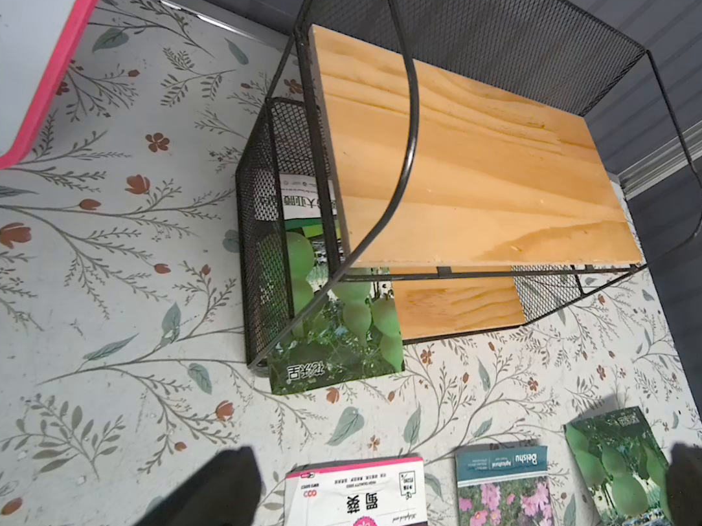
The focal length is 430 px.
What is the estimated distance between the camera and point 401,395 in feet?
1.29

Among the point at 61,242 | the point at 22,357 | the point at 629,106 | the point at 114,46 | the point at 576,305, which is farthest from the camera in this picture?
the point at 629,106

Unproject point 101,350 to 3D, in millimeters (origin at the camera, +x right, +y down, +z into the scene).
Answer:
(-150, 50, 327)

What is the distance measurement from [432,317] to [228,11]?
362 millimetres

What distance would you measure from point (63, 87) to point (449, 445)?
0.41 m

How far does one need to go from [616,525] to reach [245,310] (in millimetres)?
420

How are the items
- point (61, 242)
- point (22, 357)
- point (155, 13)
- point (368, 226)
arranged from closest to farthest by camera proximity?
point (368, 226) → point (22, 357) → point (61, 242) → point (155, 13)

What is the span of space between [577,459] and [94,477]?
1.350 feet

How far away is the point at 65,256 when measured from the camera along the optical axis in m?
0.34

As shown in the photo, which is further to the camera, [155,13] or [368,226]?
[155,13]

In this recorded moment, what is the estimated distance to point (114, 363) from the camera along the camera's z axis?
327 millimetres

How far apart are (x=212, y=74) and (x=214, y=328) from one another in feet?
0.74

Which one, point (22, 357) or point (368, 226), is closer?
point (368, 226)

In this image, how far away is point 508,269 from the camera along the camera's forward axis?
0.28 meters

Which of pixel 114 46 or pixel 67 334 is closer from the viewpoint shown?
pixel 67 334

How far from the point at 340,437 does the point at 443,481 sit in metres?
0.10

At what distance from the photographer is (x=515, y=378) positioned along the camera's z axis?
0.45m

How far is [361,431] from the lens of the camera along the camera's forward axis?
36.9cm

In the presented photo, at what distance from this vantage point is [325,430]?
360mm

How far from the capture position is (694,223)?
0.64 metres

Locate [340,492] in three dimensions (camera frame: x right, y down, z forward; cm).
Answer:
(-0.3, 15.6, 34.3)

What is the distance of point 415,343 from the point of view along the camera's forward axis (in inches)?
16.39

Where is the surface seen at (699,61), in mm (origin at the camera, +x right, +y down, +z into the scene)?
(496, -271, 510)
